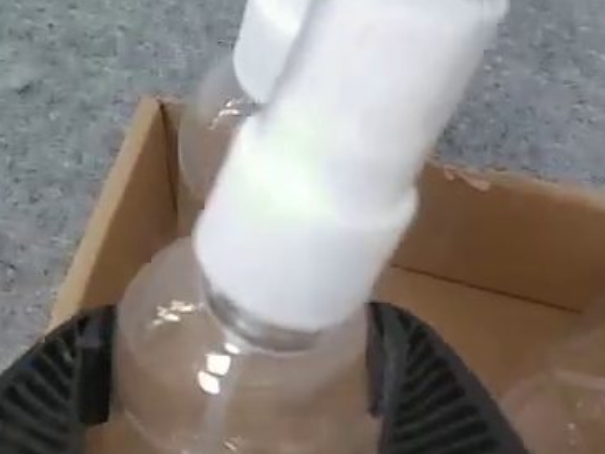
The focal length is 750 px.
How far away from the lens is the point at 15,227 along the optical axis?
0.26 metres

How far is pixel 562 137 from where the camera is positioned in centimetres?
34.1

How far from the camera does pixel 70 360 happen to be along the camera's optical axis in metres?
0.11

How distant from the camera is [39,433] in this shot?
3.65 inches

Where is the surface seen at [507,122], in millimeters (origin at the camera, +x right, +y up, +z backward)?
(92, 47, -342)

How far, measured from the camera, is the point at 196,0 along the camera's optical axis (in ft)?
1.11

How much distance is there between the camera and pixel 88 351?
0.11 meters

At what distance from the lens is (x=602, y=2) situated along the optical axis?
389 millimetres

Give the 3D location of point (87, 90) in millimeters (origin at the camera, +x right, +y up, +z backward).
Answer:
(-89, 56, -301)

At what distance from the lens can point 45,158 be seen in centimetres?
28.0

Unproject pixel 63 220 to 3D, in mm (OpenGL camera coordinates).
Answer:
(-88, 2, -271)

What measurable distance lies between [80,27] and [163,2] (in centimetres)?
4.0

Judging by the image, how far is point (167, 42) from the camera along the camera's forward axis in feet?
1.06
